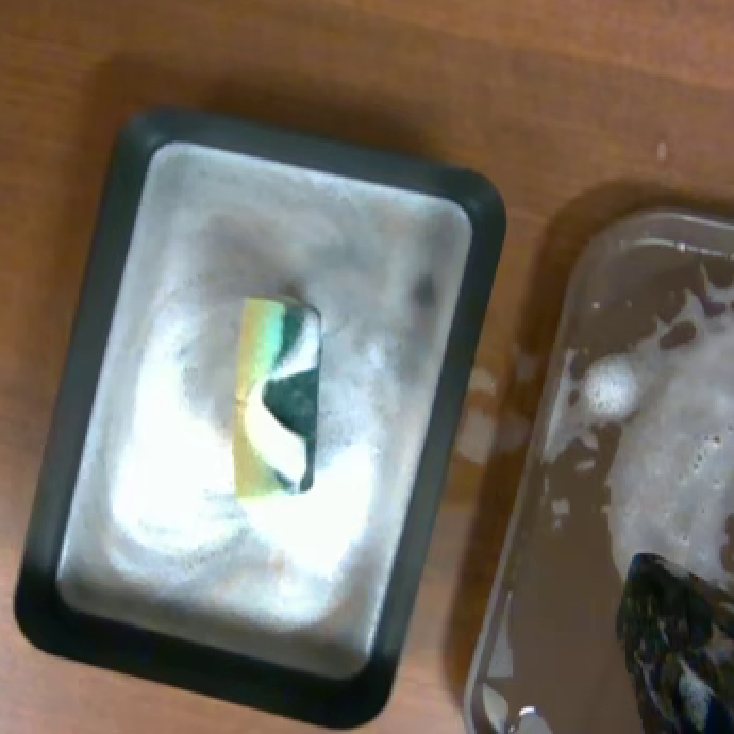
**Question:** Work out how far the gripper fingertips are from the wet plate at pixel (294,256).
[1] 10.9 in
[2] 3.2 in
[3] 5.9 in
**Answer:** [1]

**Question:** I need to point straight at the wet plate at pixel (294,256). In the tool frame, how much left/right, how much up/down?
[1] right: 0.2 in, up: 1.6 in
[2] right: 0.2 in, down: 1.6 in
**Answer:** [2]

